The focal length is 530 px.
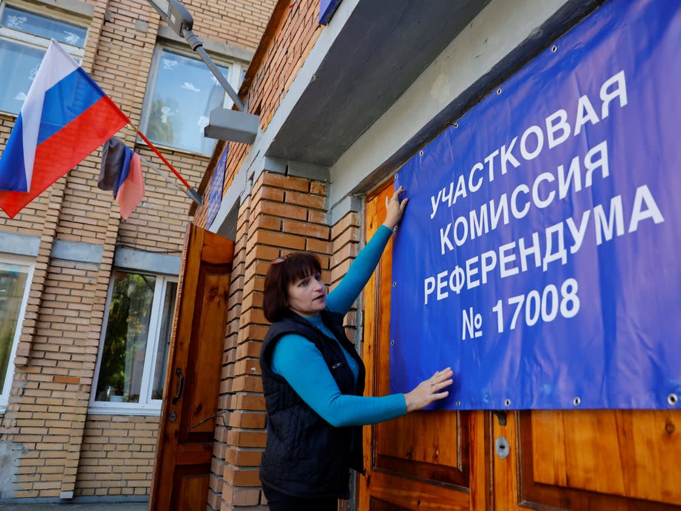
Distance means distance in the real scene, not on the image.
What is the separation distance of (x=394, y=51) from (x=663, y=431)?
166 centimetres

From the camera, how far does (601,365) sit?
1221 millimetres

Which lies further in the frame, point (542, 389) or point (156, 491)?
point (156, 491)

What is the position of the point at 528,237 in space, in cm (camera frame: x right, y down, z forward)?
(55, -5, 153)

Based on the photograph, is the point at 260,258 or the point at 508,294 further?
the point at 260,258

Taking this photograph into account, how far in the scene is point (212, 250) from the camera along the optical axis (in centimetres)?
374

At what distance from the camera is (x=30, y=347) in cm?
581

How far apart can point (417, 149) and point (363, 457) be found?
143cm

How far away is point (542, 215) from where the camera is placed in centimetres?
148

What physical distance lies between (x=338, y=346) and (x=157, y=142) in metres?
6.14

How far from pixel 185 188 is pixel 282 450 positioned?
19.0 feet

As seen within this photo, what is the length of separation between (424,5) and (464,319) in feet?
3.68

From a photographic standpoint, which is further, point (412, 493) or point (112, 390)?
point (112, 390)

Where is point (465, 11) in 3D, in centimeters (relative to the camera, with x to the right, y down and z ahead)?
(45, -88, 191)

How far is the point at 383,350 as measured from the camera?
2.43 metres

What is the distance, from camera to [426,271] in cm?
206

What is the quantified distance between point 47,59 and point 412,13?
11.2ft

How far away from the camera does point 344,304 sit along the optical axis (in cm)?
229

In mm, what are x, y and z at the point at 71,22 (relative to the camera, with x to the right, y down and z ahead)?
(-3587, -3109, 7131)

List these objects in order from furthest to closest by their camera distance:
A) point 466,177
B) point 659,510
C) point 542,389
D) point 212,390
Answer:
point 212,390
point 466,177
point 542,389
point 659,510

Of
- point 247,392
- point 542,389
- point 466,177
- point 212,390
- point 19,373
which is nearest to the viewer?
point 542,389

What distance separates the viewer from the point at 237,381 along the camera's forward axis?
9.77ft

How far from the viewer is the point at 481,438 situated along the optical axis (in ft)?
5.57
